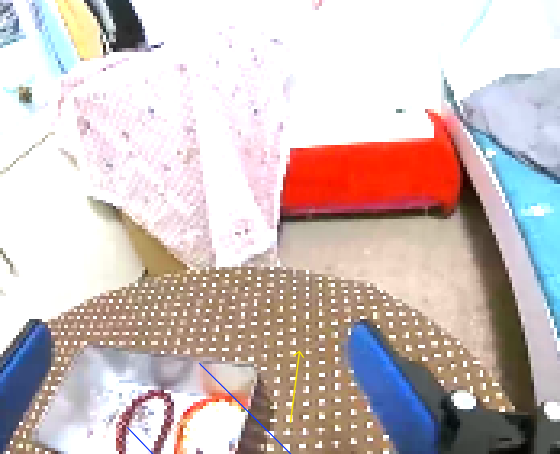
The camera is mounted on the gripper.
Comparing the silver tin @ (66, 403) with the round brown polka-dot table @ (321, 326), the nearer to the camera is the silver tin.
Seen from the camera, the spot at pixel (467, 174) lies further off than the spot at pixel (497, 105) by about 36.8 centimetres.
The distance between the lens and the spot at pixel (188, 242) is 110.6 centimetres.
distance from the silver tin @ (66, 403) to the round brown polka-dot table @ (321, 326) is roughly 21.5 centimetres
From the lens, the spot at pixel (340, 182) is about 138.0 centimetres away.
